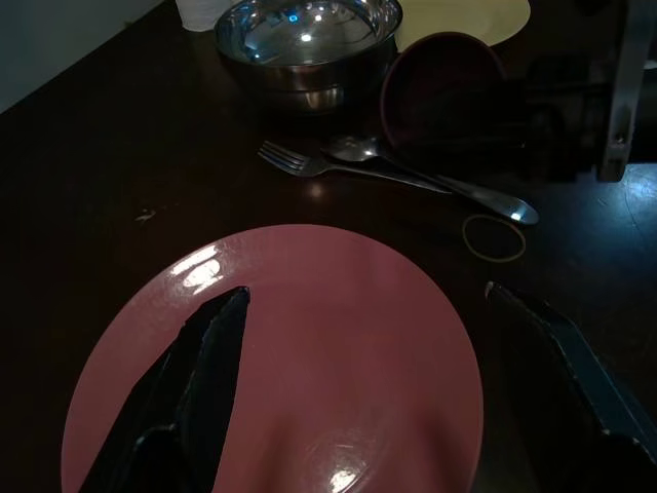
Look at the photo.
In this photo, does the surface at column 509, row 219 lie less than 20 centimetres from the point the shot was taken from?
no
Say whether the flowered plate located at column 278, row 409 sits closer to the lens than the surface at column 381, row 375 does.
The camera can't see the flowered plate from here.
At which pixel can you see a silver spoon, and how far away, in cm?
column 497, row 201, 29.6 centimetres
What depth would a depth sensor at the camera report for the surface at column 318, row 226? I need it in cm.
27.5 centimetres
